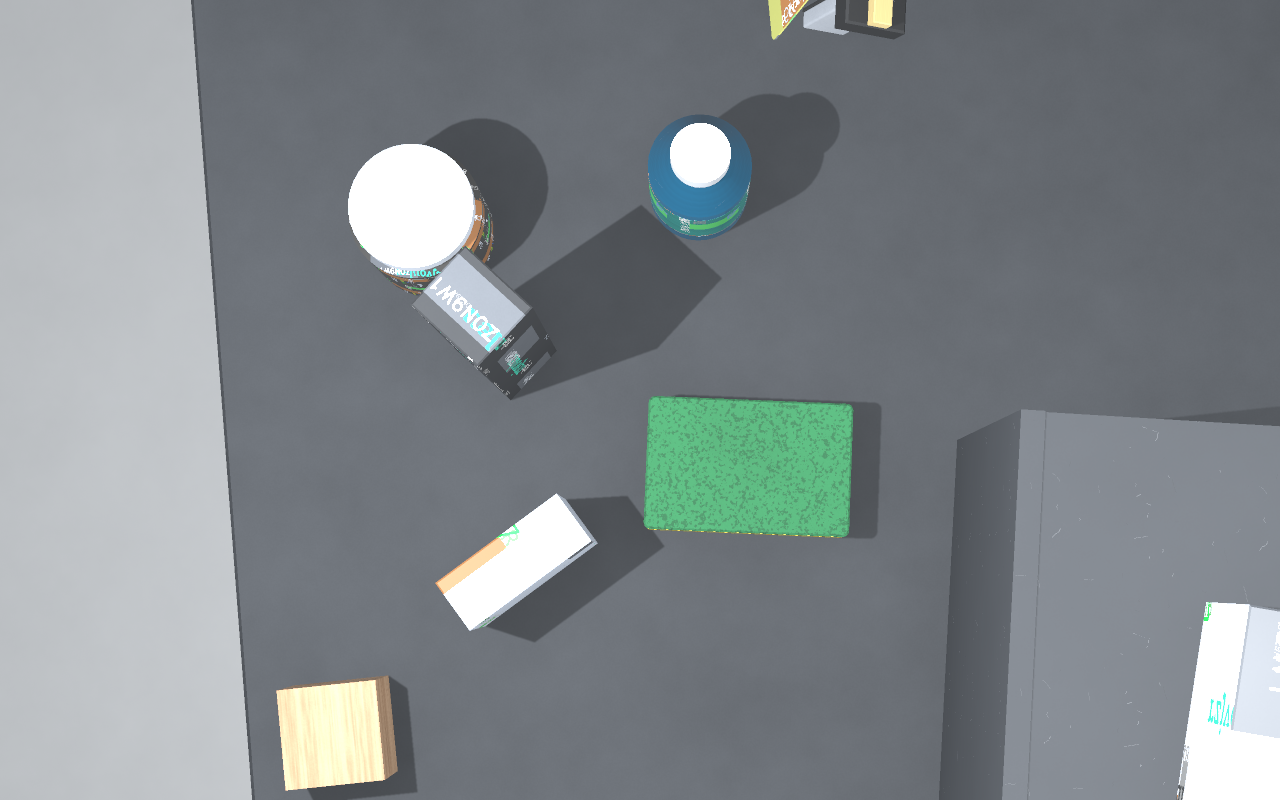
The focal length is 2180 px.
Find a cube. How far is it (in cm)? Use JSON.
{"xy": [337, 732], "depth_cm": 111.6}
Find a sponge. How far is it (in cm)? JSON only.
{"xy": [748, 466], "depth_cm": 114.3}
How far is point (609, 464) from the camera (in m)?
1.18
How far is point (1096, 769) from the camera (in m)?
0.94
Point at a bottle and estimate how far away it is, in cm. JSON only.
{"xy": [699, 176], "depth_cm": 107.5}
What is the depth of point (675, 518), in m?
1.14
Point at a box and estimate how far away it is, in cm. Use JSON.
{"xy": [486, 322], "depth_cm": 98.6}
